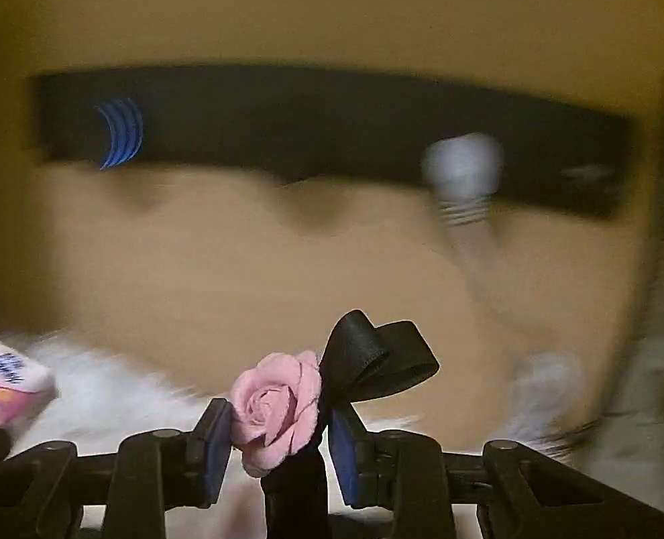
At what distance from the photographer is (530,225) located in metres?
0.366

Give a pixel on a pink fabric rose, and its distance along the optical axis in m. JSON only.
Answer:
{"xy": [275, 411], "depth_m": 0.127}

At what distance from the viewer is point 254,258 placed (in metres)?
0.393

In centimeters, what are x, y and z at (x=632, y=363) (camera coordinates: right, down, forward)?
(21.2, 6.1, 30.2)

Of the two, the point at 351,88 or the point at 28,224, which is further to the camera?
the point at 28,224

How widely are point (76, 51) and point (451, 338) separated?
38.6 cm

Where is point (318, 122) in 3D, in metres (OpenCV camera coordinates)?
(-0.008, -0.103, 0.341)

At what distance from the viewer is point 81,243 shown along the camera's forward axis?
0.398 m

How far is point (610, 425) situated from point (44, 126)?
0.510 meters

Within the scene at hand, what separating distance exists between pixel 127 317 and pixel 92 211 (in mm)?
98

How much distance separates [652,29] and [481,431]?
36.9 centimetres

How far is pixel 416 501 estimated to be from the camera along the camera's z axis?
0.071 meters

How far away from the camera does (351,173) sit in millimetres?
361

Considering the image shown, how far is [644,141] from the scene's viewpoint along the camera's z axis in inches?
12.77

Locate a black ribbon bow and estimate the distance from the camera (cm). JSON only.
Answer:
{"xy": [373, 357], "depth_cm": 12.7}

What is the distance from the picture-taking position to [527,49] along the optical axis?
31.6 cm

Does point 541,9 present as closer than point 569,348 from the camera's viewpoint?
Yes

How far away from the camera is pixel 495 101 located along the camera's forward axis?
0.328 m
